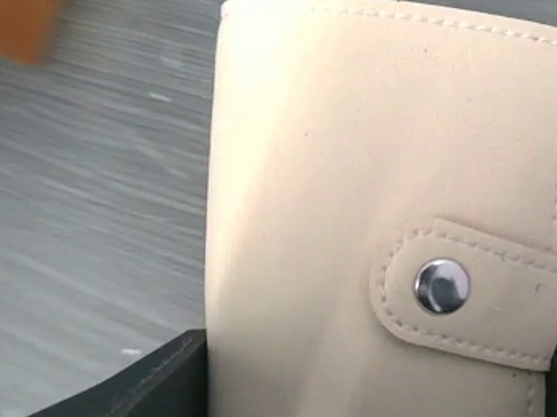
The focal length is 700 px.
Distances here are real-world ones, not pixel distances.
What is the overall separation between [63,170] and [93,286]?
0.173 feet

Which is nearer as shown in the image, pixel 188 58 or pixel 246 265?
pixel 246 265

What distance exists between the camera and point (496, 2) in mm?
227

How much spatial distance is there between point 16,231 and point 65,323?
0.163 ft

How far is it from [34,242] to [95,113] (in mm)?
62

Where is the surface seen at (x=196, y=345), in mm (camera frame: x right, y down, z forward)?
(-15, 27, 137)

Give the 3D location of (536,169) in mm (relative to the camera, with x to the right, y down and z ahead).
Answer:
(47, -7, 121)

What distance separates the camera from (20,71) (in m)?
0.335

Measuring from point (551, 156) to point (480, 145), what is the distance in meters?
0.014

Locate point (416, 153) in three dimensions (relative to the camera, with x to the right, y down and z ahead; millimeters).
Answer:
(25, -10, 121)

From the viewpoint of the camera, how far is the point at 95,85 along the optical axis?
1.019 feet

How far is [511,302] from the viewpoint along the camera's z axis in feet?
0.378

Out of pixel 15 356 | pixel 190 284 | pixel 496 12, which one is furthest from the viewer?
pixel 15 356

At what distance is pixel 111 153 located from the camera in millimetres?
301

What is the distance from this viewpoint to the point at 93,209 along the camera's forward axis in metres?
0.301

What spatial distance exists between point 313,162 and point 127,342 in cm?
18.1

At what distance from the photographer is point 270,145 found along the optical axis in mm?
127

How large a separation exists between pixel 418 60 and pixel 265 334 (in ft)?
0.183

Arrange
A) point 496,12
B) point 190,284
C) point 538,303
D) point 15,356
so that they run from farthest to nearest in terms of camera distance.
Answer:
point 15,356 → point 190,284 → point 496,12 → point 538,303

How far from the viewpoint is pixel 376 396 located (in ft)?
0.385

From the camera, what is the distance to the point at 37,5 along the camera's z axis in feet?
1.055

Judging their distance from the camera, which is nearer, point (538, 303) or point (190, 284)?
point (538, 303)

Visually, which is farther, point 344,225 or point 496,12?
point 496,12
